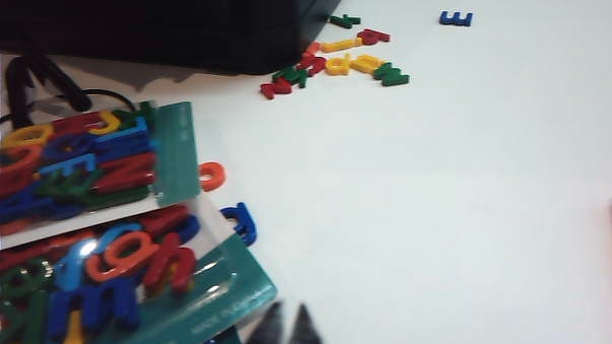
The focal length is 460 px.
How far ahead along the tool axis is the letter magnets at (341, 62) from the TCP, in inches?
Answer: approx. 13.7 inches
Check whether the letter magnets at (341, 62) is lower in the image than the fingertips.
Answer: no
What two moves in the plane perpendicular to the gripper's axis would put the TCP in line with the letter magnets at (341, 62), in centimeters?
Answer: right: 1.3 centimeters, down: 6.7 centimeters
